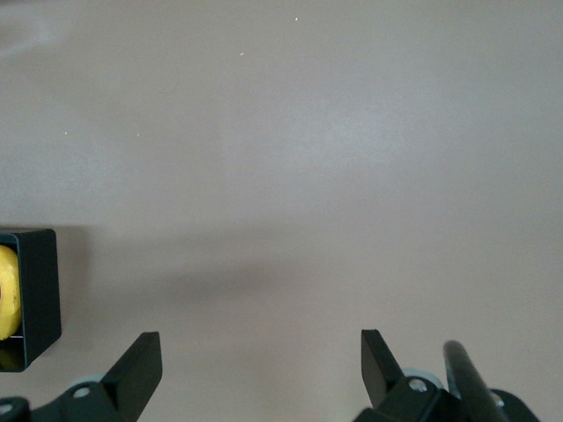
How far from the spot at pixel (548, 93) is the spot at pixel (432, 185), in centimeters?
25.4 centimeters
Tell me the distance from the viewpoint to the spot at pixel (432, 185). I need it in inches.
24.4 inches
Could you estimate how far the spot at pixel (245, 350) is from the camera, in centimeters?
66.7 centimeters
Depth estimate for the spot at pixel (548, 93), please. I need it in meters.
0.594 meters
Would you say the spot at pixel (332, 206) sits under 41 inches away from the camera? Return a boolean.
true
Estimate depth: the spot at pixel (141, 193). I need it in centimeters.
64.2 centimeters
